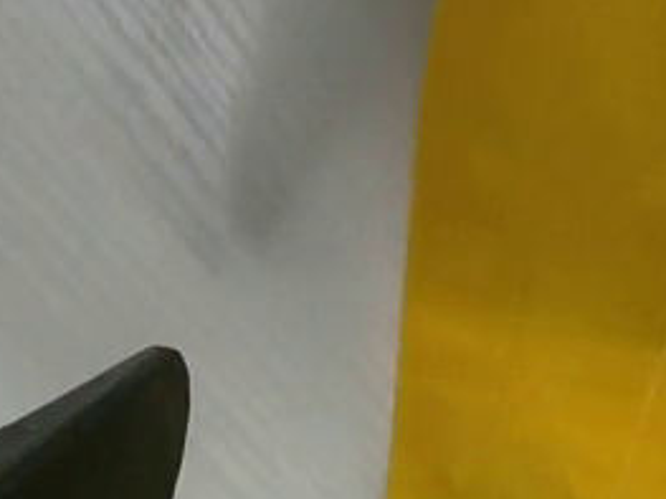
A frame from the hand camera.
what depth is point (x=353, y=366) at
No need to be exact.
About 7 in.
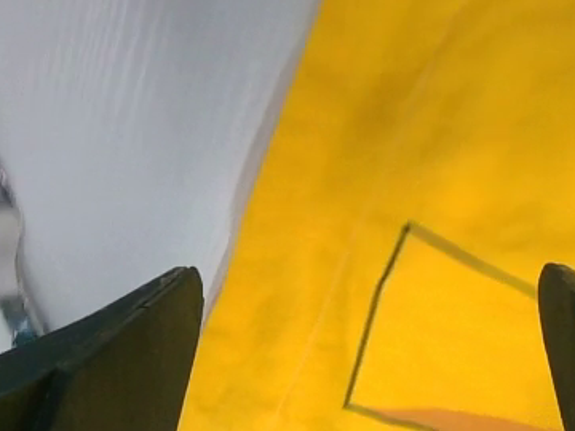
what depth is point (x=58, y=222) at
No need to be exact.
About 10 in.
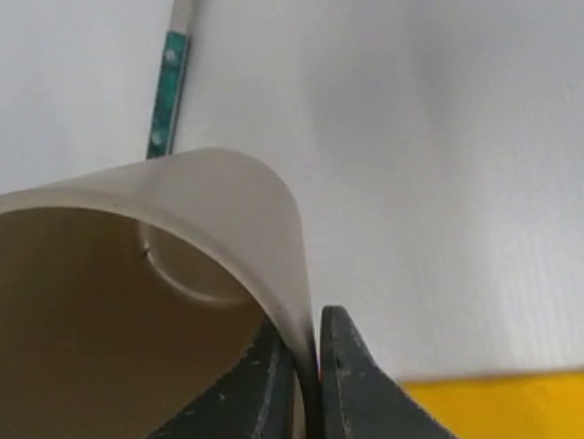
what depth is point (x=292, y=9) at
No need to be exact.
About 13 in.
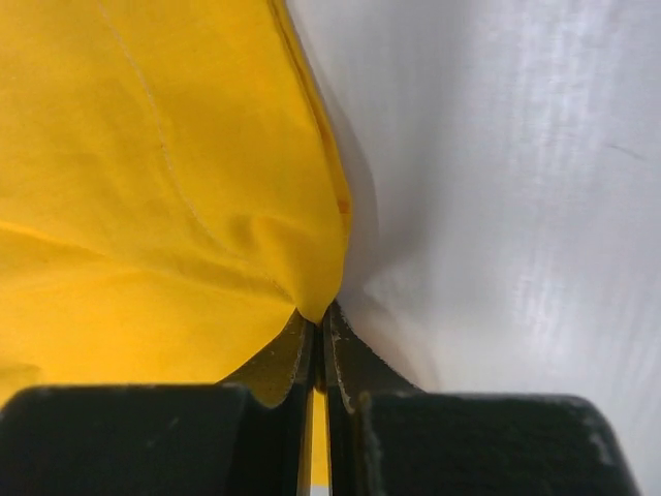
what depth is point (x=26, y=212) at
No need to be exact.
About 5 in.
